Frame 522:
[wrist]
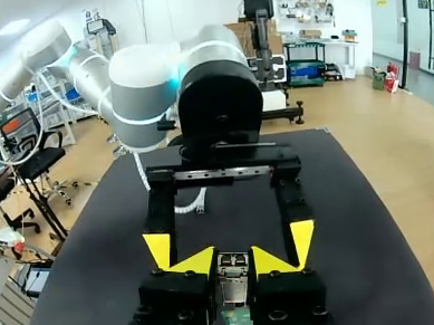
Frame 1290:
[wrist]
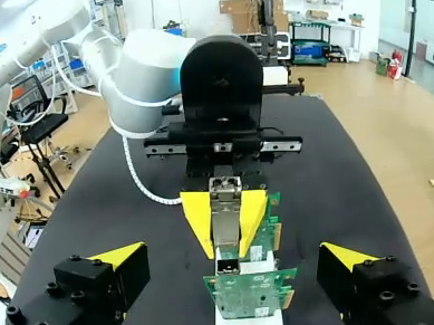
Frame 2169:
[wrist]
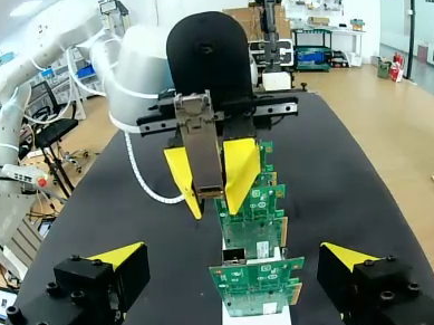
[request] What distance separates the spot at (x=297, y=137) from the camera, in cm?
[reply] 53.8
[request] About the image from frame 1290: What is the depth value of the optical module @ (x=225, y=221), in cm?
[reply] 14.6
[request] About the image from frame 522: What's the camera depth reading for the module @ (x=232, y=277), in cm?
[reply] 11.2
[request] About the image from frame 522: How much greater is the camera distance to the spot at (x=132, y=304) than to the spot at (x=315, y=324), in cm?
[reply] 24.7
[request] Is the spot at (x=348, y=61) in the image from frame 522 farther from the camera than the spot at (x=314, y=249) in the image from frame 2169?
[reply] yes
